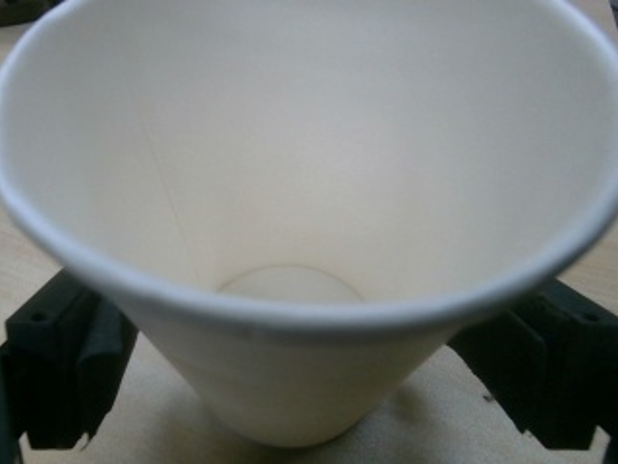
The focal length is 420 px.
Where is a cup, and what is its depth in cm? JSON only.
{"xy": [308, 194], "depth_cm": 10.5}
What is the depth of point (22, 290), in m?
0.140
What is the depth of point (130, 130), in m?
0.076
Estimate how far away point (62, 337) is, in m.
0.063
